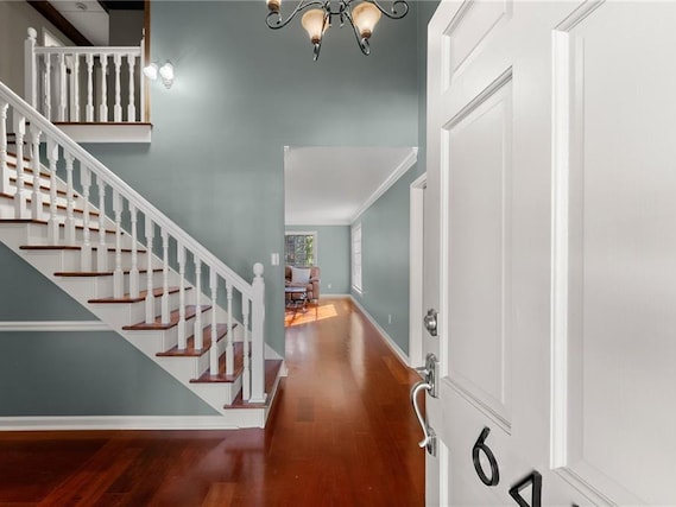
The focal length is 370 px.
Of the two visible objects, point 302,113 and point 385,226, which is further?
point 385,226

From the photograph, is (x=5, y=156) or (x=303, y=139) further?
(x=303, y=139)

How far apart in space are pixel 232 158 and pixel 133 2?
303 centimetres

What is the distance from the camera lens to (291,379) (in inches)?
133

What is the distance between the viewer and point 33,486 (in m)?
1.81

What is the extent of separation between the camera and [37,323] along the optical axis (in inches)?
90.6

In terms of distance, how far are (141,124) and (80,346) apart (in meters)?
1.97

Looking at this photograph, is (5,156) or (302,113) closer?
(5,156)

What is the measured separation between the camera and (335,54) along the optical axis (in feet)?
11.0

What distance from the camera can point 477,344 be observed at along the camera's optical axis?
793 mm

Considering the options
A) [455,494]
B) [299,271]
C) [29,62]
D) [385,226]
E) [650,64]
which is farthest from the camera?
[299,271]

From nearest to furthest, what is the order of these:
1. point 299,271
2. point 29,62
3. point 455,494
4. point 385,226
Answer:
point 455,494, point 29,62, point 385,226, point 299,271

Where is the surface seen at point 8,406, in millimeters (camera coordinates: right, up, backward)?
(-2169, -1010, -2312)

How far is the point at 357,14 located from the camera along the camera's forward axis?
2089mm

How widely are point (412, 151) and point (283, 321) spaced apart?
202 cm

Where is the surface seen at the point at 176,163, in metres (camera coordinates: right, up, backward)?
(-1.49, 0.83, -3.30)

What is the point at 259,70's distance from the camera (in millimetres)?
3332

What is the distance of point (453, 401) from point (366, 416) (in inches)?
77.6

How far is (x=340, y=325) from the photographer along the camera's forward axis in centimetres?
605

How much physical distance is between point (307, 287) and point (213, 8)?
590 centimetres

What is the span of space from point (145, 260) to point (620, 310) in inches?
138

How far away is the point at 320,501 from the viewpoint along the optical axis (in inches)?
69.2

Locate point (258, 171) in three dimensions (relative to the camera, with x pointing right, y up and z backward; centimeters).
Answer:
(-74, 75, -333)
